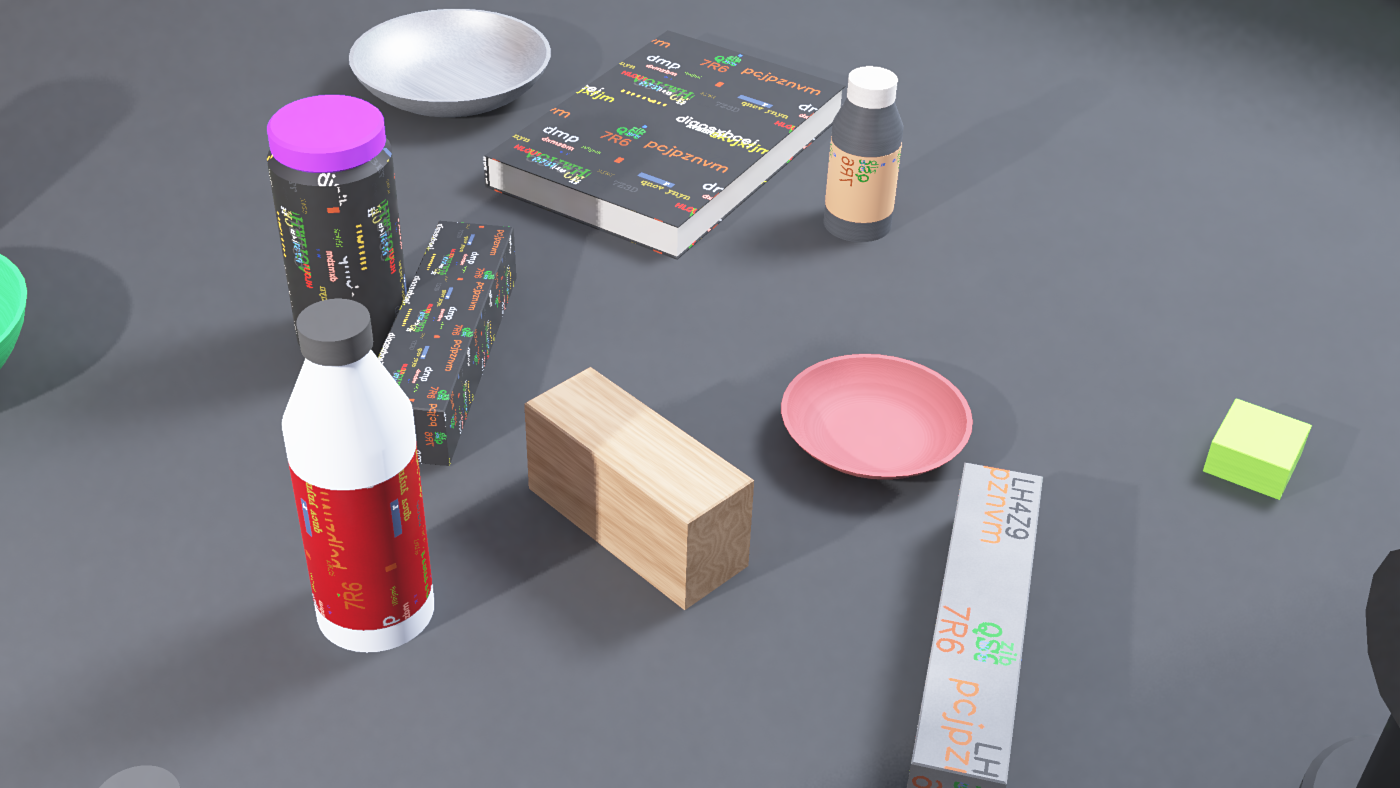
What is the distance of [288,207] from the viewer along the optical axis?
0.839 metres

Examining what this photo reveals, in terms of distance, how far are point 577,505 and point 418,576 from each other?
101 mm

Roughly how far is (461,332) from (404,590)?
0.628 feet

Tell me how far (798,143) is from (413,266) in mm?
291

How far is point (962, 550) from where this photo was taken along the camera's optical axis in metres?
0.749

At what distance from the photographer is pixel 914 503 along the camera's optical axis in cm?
83.2

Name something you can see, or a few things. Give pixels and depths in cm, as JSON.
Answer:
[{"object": "bottle", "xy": [357, 485], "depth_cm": 67.6}, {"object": "jar", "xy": [337, 207], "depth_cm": 83.3}]

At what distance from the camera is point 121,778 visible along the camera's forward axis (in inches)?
21.68

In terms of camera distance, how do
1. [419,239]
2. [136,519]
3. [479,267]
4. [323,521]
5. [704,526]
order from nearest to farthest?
[323,521] < [704,526] < [136,519] < [479,267] < [419,239]

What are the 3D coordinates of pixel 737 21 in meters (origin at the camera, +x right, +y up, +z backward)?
(0.030, 0.300, -1.267)

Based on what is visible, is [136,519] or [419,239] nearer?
[136,519]

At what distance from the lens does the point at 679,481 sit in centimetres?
75.1

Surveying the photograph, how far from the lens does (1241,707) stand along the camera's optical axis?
731 millimetres

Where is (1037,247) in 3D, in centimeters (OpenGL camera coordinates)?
(22.0, 9.5, -102.5)

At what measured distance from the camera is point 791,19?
4.175ft

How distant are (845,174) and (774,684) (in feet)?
1.261

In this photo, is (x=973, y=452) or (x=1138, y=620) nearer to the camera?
(x=1138, y=620)

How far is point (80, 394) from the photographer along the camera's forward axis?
882 millimetres
